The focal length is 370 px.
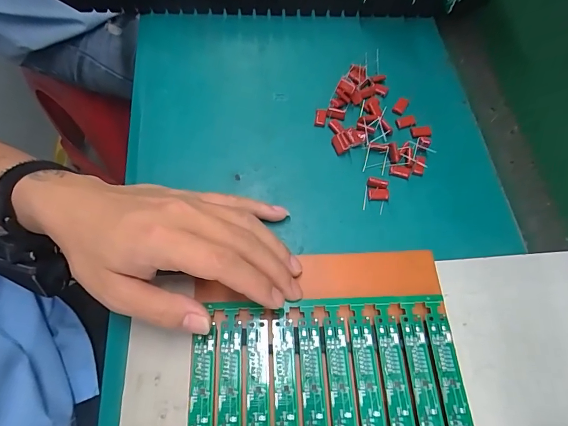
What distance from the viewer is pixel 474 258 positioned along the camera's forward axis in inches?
10.91

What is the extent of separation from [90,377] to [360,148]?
0.370m

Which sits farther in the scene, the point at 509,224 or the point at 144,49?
the point at 144,49

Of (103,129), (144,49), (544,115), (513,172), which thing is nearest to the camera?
(513,172)

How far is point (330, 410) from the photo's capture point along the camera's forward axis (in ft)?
0.741

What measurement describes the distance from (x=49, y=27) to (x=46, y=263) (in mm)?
422

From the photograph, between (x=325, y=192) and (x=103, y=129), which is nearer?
(x=325, y=192)

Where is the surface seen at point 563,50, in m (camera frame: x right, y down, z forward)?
(0.290, -0.169, 0.394)

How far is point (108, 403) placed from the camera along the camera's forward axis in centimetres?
24.7

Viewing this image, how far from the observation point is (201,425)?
220mm

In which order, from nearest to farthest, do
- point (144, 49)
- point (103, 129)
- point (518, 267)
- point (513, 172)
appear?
point (518, 267), point (513, 172), point (144, 49), point (103, 129)

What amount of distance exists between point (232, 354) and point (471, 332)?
0.525 feet

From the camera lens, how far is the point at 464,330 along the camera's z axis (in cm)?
25.9

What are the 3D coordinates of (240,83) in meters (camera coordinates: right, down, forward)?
(-0.041, -0.121, 0.346)

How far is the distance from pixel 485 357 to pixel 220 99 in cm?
29.2

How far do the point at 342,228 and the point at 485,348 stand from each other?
0.402 ft

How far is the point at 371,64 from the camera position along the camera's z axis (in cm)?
34.0

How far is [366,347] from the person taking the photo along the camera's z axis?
0.242 metres

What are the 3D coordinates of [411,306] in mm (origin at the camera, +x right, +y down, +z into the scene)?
(85, 62, 255)

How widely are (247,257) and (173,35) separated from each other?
261 millimetres

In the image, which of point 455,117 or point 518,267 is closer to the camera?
point 518,267

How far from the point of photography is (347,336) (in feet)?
0.812

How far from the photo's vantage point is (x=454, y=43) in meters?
0.378
